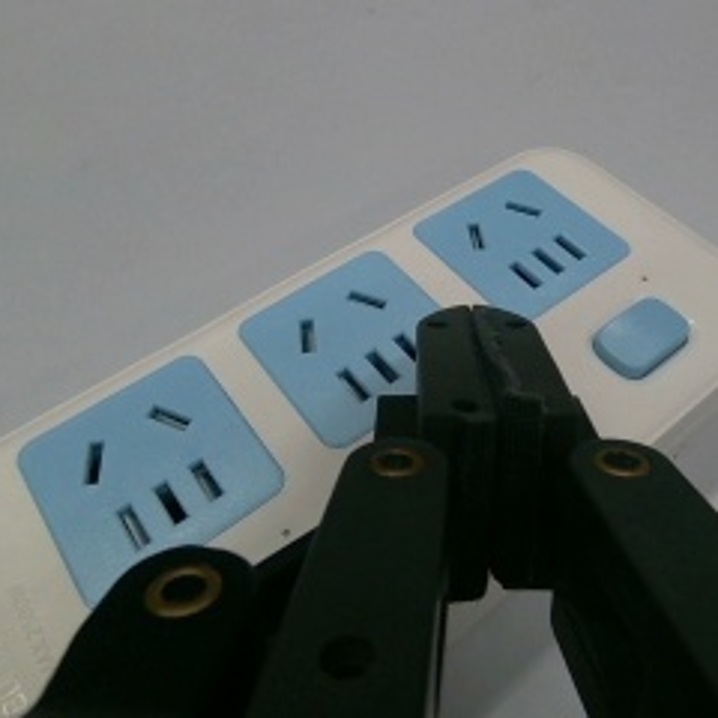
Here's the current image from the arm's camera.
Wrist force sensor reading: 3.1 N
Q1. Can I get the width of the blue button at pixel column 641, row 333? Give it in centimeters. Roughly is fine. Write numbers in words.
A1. one centimetre

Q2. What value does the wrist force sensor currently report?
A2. 3.1 N

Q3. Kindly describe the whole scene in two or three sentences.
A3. A white power strip lies diagonally across a plain grey surface, with three light blue socket panels and a rounded blue switch near one end. A dark gripper with closed jaws and brass-coloured rings at its joints extends over it from the bottom of the view.

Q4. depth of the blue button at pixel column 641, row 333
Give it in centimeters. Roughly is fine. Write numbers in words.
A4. twelve centimetres

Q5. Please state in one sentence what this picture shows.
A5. The picture shows a black robotic gripper positioned over a white power strip that has light blue sockets and a switch.

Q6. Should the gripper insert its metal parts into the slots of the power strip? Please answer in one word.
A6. No

